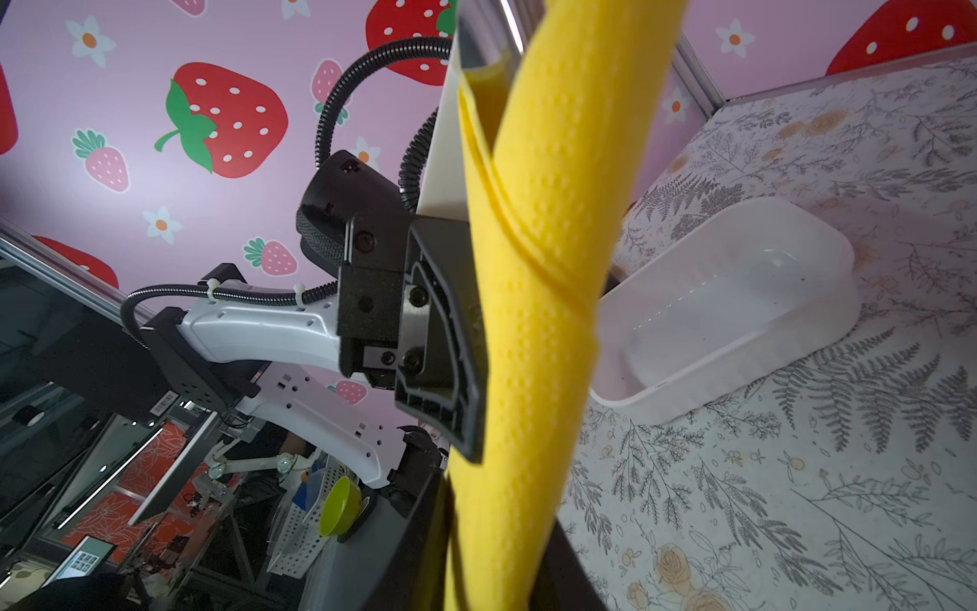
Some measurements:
To reach the white tray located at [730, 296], the hand has to go right.
Seen from the camera, the white tray lies at a depth of 0.385 m.
